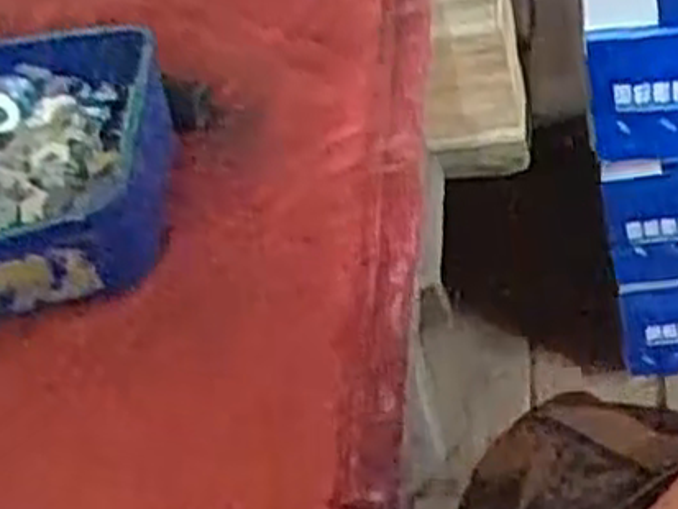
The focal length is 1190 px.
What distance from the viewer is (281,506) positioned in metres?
0.502

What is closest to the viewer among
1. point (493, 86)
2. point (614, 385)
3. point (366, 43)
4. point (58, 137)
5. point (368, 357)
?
point (368, 357)

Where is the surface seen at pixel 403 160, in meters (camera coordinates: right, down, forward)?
(0.034, -0.049, 0.627)

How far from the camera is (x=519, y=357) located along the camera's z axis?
105.2cm

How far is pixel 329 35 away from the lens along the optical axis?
68.8 centimetres

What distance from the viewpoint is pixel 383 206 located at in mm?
594

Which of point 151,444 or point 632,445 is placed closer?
point 632,445

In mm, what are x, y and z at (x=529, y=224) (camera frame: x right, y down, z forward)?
(145, -24, 902)

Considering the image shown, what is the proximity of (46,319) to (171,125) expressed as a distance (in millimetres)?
113

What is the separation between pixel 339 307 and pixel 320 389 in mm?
43

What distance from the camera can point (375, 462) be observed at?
1.771 ft

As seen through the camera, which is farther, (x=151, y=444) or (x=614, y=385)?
(x=614, y=385)

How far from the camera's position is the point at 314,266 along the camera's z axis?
1.887 ft

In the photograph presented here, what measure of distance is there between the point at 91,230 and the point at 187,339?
0.207ft

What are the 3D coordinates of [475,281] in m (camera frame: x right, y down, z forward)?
(0.111, 0.022, 0.965)

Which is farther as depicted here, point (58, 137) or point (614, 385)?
point (614, 385)

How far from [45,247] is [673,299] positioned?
0.570 m

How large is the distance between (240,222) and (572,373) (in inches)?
20.97

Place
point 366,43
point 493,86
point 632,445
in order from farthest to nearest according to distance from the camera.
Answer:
point 493,86
point 366,43
point 632,445

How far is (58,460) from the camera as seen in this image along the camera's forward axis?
0.542 meters

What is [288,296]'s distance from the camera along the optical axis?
22.34 inches

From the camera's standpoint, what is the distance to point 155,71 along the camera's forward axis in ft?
2.048

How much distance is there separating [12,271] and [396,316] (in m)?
0.172
